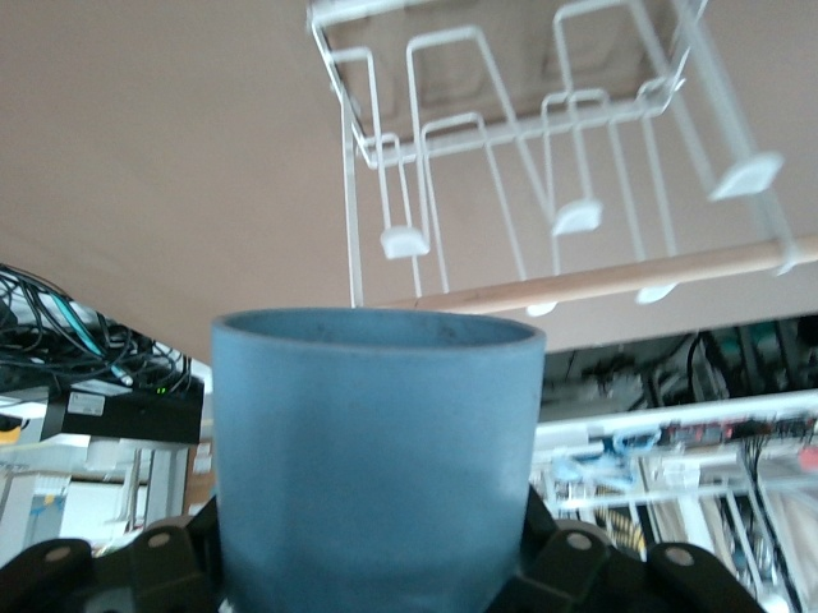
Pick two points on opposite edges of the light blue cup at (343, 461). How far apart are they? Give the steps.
Real size ≈ 6.8 cm
Edge pixels: (216, 461), (529, 461)
Apparent size = 529 − 216 = 313 px
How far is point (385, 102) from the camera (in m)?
0.347
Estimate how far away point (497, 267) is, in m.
0.595
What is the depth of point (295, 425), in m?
0.089
